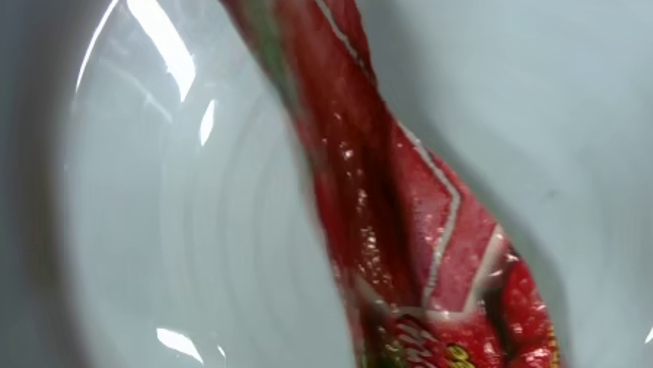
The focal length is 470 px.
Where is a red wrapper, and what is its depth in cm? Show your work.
Position in the image: (443, 303)
Endpoints: (335, 272), (493, 217)
Apparent size = √((493 − 335)² + (272 − 217)²) = 167 px
Actual size ≈ 3.2 cm
Distance = focal length × actual size ÷ apparent size = 470 × 3.2 ÷ 167 = 9.0 cm
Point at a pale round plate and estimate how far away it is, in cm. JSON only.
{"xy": [634, 108], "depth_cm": 8.4}
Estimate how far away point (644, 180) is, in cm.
8.8
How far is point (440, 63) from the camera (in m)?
0.084
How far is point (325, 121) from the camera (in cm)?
8.5
